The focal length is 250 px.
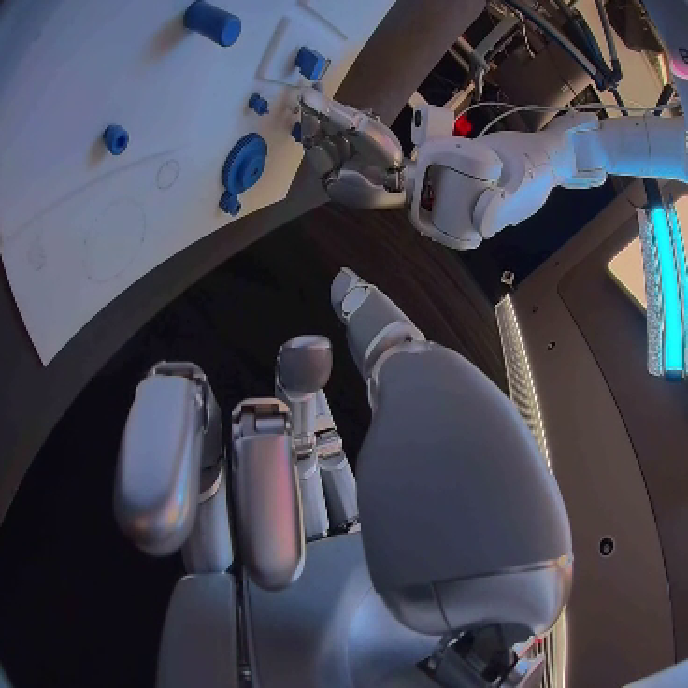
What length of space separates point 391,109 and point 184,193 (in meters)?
0.548

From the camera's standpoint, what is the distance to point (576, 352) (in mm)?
1429

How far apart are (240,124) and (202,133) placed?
0.154 ft

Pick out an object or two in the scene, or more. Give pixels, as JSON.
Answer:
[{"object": "board", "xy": [79, 238]}]

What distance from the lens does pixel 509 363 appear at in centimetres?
199.2

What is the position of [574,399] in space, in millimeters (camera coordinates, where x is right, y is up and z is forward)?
(1599, -258, 1270)

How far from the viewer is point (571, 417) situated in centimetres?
122.8

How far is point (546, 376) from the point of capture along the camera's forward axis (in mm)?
1572

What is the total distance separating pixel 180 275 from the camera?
0.303 metres

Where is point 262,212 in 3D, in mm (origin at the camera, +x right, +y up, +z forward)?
(-141, 183, 409)

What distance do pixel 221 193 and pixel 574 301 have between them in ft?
8.538

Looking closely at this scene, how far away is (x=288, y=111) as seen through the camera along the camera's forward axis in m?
0.263

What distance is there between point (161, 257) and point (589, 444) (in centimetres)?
194.3

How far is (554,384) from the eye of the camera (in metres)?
1.477

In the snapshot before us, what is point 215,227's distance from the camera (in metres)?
0.298
